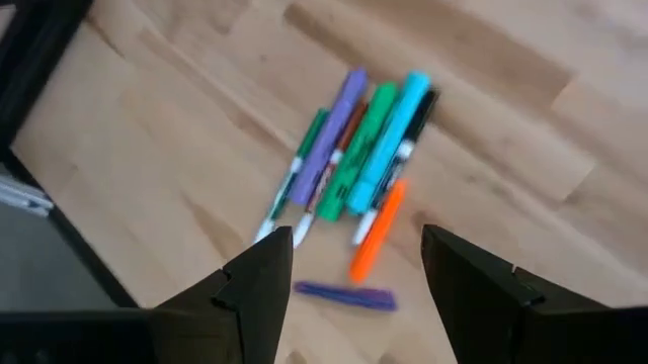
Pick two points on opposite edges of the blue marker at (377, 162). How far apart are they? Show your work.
Physical size ≈ 12.1 cm
Opposite edges: (352, 213), (422, 73)
Size in the image = √((422 − 352)² + (213 − 73)²) = 157 px
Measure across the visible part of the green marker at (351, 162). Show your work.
Physical size ≈ 12.2 cm
Opposite edges: (324, 219), (391, 82)
Size in the image = √((391 − 324)² + (219 − 82)²) = 153 px
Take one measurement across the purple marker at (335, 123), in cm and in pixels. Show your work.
Physical size ≈ 12.4 cm
Opposite edges: (295, 204), (363, 69)
Size in the image = √((363 − 295)² + (204 − 69)²) = 151 px
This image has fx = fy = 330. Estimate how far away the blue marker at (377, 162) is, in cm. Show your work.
Distance from the camera = focal length × physical size / size in the image = 330 × 12.1 / 157 = 25.4 cm
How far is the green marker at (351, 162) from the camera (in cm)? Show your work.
Distance from the camera = focal length × physical size / size in the image = 330 × 12.2 / 153 = 26.3 cm
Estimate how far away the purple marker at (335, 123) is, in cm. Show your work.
Distance from the camera = focal length × physical size / size in the image = 330 × 12.4 / 151 = 27.1 cm
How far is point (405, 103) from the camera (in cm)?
25.2
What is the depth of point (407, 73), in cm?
26.8
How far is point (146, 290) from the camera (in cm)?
33.8
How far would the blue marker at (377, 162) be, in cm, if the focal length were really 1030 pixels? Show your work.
Distance from the camera = focal length × physical size / size in the image = 1030 × 12.1 / 157 = 79.4 cm
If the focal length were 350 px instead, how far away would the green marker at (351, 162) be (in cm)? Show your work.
Distance from the camera = focal length × physical size / size in the image = 350 × 12.2 / 153 = 27.9 cm
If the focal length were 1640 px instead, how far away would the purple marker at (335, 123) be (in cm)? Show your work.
Distance from the camera = focal length × physical size / size in the image = 1640 × 12.4 / 151 = 134.7 cm
